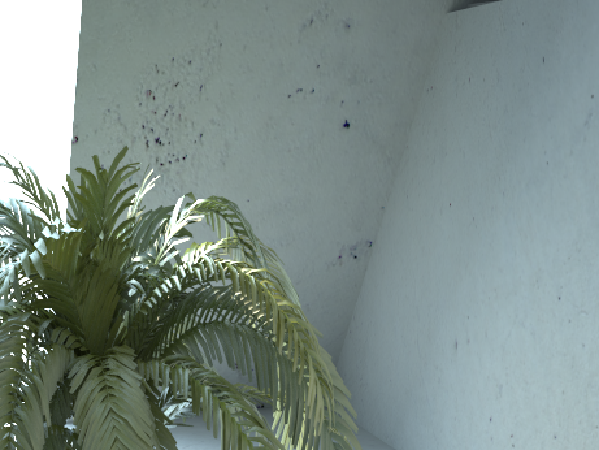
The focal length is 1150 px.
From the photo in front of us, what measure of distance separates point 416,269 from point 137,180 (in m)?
0.81

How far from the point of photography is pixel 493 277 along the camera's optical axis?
9.14 feet

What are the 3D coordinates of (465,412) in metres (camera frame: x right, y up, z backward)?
(0.42, -0.48, -2.93)

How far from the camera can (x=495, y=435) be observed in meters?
2.78

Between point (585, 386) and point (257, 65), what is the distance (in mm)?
1157

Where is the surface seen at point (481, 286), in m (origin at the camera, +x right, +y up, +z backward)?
(0.45, -0.15, -2.84)

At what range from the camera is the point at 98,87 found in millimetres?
2873

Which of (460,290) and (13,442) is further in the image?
(460,290)

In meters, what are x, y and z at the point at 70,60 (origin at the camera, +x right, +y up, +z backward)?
(-0.58, 0.42, -2.92)

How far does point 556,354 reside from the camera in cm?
251

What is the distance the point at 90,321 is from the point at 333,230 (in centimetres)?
142

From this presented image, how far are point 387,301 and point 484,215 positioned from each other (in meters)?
0.66

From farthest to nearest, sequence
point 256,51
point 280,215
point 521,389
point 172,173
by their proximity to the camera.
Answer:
point 280,215 > point 172,173 > point 256,51 > point 521,389

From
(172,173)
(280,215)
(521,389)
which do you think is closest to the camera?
(521,389)

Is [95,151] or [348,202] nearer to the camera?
[95,151]

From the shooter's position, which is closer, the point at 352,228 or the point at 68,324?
the point at 68,324

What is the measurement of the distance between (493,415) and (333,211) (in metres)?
0.84

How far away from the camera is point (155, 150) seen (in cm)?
305

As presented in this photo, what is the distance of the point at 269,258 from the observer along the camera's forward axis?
2361 millimetres

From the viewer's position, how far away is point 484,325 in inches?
112

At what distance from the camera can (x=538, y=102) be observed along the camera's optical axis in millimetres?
2572

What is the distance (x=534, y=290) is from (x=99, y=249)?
3.48 feet

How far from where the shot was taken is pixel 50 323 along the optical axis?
2035 mm
